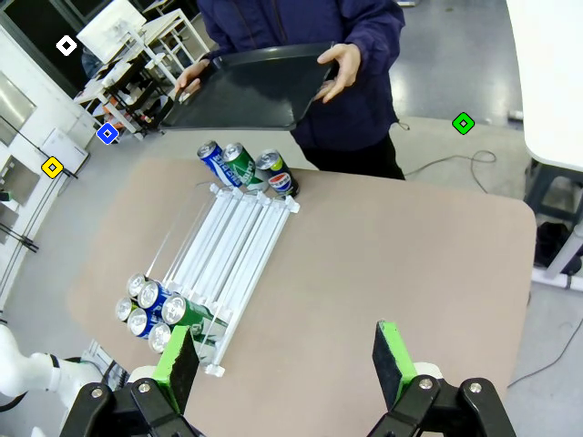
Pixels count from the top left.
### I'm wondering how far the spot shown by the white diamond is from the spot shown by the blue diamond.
Around 171.2 centimetres.

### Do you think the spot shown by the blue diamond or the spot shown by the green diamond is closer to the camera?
The spot shown by the green diamond.

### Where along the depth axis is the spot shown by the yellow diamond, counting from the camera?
Around 347.2 centimetres.

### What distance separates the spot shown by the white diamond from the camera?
Around 313.8 centimetres.

